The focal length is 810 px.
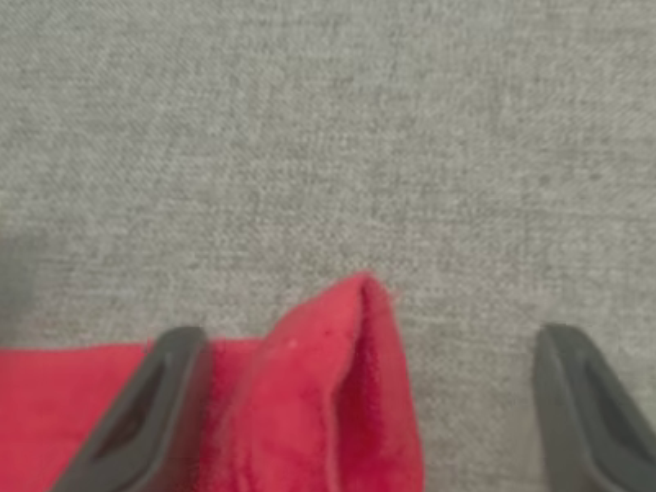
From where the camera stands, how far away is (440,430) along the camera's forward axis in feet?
0.31

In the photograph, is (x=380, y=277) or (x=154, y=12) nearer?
(x=380, y=277)

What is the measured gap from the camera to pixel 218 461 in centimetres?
9.0

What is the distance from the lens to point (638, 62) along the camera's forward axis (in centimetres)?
12.4

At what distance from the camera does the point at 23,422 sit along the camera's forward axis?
0.10m

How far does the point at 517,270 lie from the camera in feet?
0.35

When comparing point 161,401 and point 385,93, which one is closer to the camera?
point 161,401

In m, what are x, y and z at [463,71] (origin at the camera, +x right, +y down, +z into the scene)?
(0.021, -0.028, 0.127)

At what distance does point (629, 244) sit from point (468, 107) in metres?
0.03

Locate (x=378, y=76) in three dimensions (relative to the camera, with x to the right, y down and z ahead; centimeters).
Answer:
(0.8, -2.7, 12.8)

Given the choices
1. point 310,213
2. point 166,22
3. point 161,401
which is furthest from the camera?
point 166,22

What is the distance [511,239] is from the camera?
0.11 m

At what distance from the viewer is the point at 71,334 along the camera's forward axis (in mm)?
108

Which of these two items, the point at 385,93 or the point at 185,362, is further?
the point at 385,93

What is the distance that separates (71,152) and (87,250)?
0.065ft

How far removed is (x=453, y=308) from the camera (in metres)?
0.10

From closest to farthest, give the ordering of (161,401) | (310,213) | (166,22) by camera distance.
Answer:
1. (161,401)
2. (310,213)
3. (166,22)

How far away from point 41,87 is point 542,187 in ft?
0.27

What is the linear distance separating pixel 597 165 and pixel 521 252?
0.02 m

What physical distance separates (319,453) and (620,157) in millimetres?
62

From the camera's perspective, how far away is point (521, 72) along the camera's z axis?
0.12 m

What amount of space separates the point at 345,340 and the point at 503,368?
2.1 centimetres

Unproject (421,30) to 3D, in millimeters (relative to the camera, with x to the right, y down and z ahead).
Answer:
(15, -36, 133)
